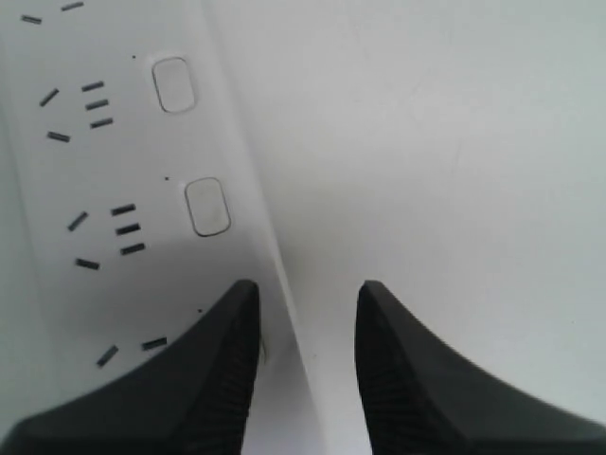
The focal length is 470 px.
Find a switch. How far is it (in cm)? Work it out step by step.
Location: (204, 196)
Endpoints: (200, 179), (214, 234)
Span in pixels = √((214 - 200)² + (234 - 179)²) = 57 px
True span ≈ 1.8 cm
Depth = focal length × true span / span in pixels = 470 × 1.8 / 57 = 14.8 cm
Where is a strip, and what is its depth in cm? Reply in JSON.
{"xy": [74, 223], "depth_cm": 14.5}
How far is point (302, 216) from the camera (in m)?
0.17
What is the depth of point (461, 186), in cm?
17.1
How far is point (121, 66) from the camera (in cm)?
15.4
